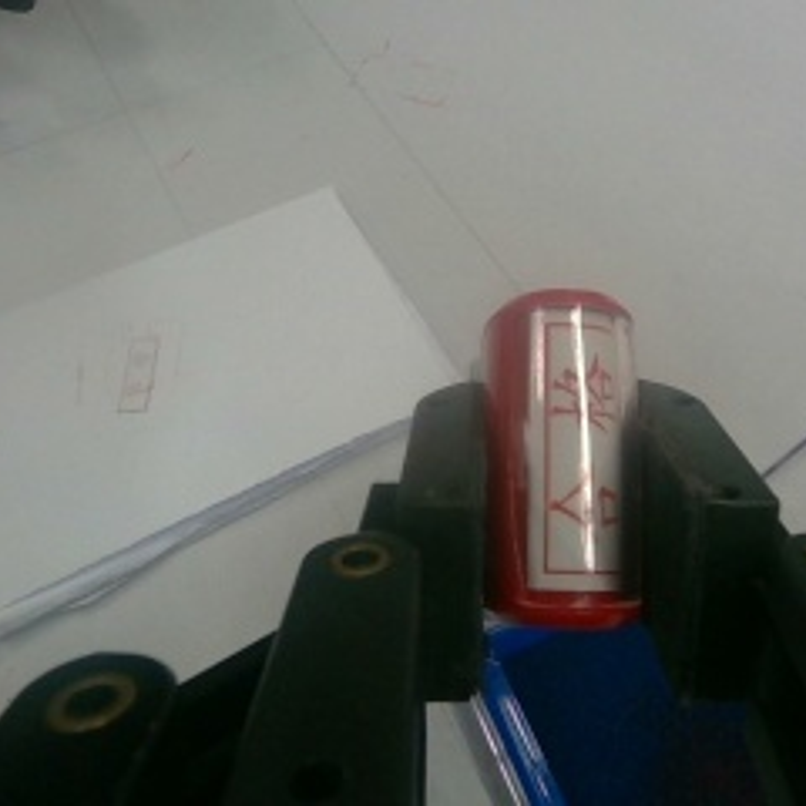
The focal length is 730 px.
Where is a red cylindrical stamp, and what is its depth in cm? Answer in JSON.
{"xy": [562, 384], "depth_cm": 9.5}
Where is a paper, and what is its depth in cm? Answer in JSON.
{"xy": [162, 394], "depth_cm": 22.9}
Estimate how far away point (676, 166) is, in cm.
29.4
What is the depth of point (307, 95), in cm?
31.3
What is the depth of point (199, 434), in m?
0.222
